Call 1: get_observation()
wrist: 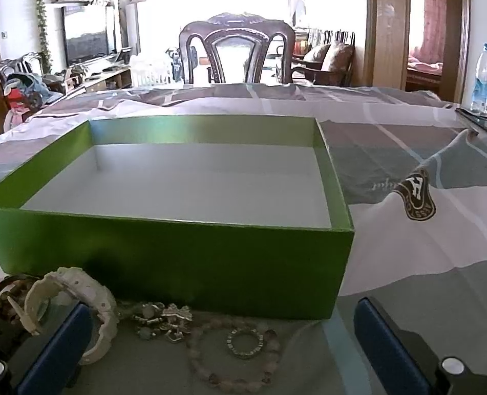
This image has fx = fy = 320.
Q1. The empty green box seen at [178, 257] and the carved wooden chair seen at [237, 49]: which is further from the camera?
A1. The carved wooden chair

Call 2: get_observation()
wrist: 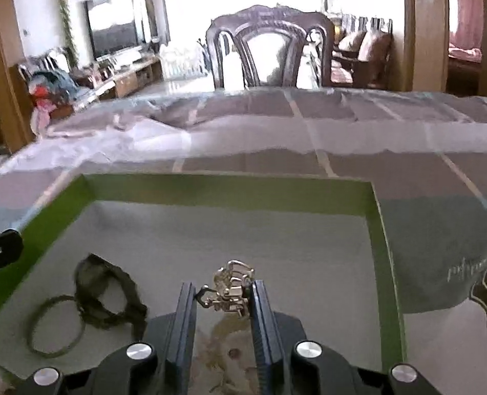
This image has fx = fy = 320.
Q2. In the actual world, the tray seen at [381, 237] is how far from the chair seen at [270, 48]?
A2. 97.3 cm

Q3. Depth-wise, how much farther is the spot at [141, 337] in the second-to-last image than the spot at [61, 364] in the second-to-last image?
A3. 10.8 cm

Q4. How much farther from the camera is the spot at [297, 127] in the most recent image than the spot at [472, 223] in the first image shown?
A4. 20.9 cm

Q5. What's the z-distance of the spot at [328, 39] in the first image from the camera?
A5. 334.2 cm

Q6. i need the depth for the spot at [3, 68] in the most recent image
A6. 225.4 cm

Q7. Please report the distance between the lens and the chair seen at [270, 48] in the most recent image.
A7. 100.0 cm

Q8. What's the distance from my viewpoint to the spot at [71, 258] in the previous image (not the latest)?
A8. 19.1 cm

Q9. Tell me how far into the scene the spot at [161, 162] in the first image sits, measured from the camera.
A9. 38.6 cm

